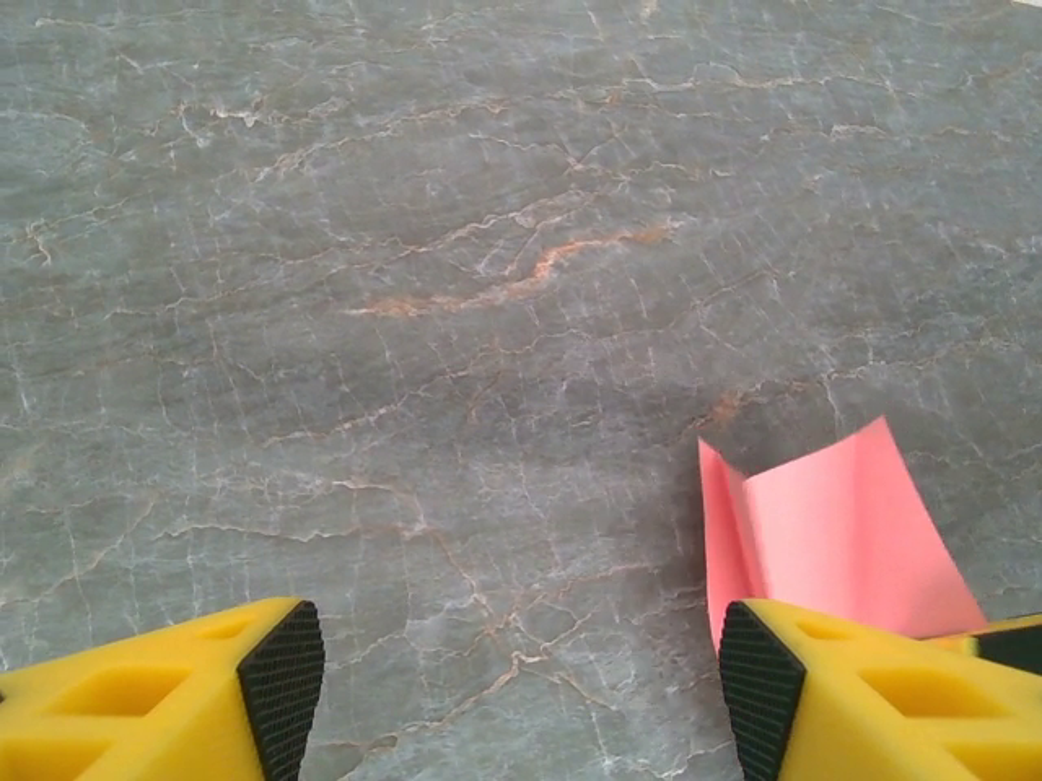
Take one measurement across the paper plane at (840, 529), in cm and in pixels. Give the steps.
Physical span: about 10.6 cm
Edge pixels: (705, 537), (934, 524)
Span in pixels = sqrt((934 - 705)^2 + (537 - 524)^2) = 229 px
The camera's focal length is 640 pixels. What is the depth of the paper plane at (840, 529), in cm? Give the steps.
Depth = focal length * physical span / span in pixels = 640 * 10.6 / 229 = 29.6 cm
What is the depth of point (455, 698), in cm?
25.0
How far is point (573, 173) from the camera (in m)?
0.34
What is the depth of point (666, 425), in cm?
30.5
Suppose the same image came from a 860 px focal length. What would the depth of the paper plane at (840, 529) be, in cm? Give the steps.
Depth = focal length * physical span / span in pixels = 860 * 10.6 / 229 = 39.8 cm
